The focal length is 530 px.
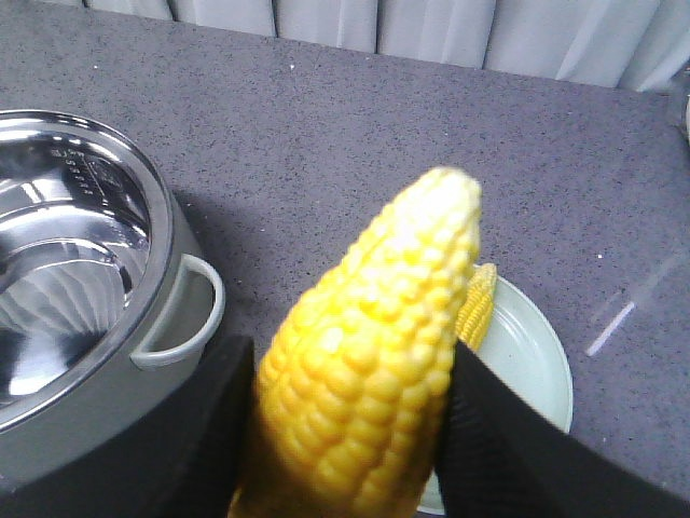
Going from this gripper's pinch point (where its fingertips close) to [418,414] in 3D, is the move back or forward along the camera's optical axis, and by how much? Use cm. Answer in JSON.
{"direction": "back", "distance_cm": 2.4}

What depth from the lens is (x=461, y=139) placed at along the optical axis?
0.567 meters

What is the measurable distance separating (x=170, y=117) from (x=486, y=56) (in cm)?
36.5

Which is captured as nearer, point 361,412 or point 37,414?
point 361,412

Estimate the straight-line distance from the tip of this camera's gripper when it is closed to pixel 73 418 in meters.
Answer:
0.262

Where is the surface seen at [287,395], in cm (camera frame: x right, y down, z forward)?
(-1.0, 2.8, 9.8)

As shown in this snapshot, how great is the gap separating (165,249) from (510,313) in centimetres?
27.1

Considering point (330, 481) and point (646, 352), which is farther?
point (646, 352)

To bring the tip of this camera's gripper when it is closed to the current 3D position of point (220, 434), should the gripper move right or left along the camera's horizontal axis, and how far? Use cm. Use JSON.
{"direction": "left", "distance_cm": 1.8}

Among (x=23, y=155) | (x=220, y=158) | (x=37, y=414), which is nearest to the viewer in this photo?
(x=37, y=414)

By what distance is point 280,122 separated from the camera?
0.579 m

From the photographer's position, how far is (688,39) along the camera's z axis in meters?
0.561

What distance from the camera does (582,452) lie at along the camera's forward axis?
74 mm

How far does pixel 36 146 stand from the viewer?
401 mm

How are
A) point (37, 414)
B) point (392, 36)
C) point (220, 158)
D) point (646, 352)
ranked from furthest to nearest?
point (392, 36) → point (220, 158) → point (646, 352) → point (37, 414)

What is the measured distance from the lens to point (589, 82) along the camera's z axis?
615 mm

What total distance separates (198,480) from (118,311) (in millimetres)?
396

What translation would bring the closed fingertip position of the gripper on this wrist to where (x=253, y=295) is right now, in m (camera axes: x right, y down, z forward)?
(-0.078, 0.015, 0.342)

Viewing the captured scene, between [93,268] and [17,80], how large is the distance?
308 mm

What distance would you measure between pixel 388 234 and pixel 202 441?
0.167 ft

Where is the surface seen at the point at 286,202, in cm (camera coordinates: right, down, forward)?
(-5.6, -4.0, 51.9)

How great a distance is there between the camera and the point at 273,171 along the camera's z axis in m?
0.542

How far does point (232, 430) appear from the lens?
7.9 centimetres

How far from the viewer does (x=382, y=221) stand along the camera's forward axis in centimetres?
11.0

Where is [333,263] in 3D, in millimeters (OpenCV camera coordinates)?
(-9, 19, 481)

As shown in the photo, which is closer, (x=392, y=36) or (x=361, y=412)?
(x=361, y=412)

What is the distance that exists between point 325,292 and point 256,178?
0.442m
